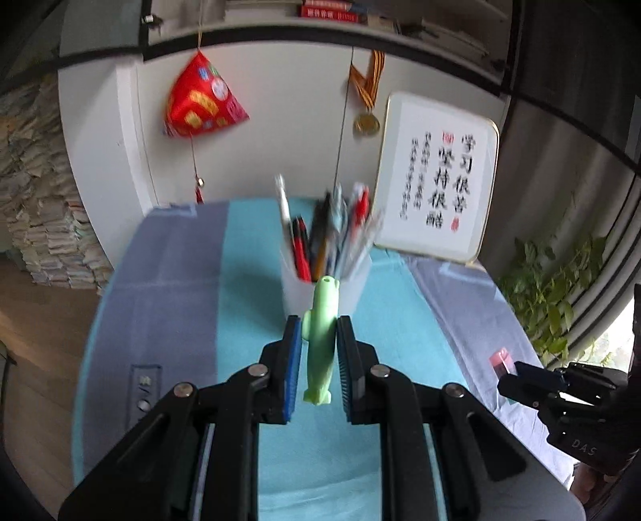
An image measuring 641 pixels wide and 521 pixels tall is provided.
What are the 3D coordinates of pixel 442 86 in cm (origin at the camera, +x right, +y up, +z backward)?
(32.1, 46.7, -47.3)

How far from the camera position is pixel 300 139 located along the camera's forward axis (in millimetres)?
549

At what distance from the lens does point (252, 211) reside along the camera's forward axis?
39.8cm

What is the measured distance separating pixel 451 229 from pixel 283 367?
347 millimetres

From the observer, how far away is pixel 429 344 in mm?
248

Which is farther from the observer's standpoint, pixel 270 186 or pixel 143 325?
pixel 270 186

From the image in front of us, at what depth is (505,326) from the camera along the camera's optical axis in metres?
0.27

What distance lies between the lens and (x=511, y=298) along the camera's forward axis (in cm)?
44.4

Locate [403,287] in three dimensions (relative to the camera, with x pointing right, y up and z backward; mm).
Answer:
(106, -34, -307)

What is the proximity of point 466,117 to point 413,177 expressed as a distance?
0.14 metres

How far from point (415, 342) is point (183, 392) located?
0.24 metres

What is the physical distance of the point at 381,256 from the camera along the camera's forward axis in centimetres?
34.5

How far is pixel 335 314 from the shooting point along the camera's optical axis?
0.12 m

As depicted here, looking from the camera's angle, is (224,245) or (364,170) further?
(364,170)

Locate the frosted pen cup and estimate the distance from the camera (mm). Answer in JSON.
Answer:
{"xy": [353, 293], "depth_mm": 198}

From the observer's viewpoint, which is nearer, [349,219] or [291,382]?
[291,382]

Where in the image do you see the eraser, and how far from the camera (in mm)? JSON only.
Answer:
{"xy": [501, 361], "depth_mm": 139}

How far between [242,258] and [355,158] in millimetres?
440

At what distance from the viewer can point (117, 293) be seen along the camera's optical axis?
0.788 ft
